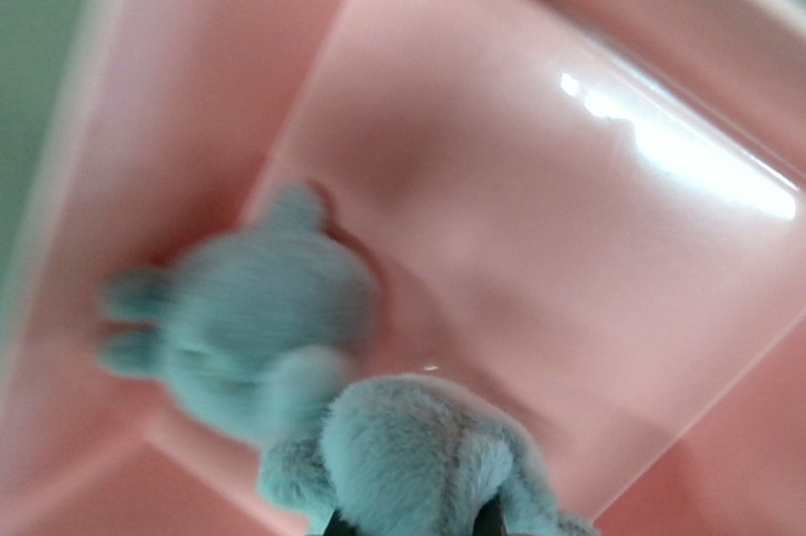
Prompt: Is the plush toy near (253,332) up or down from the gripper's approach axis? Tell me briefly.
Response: Move up.

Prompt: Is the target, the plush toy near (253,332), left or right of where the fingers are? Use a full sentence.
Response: Aligning the TCP with the plush toy near (253,332) requires a shift to the left.

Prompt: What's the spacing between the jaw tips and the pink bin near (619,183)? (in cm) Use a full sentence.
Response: The straight-line distance between the gripper tips and the pink bin near (619,183) is 14.0 cm.

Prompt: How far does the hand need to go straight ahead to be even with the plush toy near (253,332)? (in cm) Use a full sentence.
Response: The forward offset of the plush toy near (253,332) from the gripper's fingertips along the approach axis is 3.5 cm.

